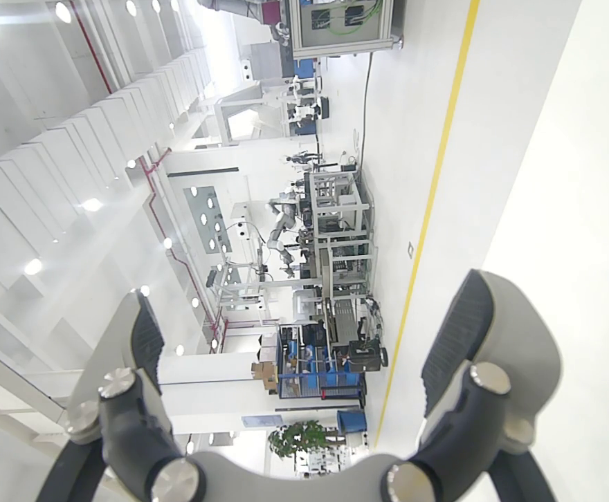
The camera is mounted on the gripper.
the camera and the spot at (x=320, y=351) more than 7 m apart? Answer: No.
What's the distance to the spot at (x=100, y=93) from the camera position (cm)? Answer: 501.6 cm.
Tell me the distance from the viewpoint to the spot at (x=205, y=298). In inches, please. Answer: 289.4 in.
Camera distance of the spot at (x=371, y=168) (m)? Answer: 4.139 m.
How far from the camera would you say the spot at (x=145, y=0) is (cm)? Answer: 563.1 cm.
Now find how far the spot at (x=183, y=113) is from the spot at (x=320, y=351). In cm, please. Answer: 568.8 cm.
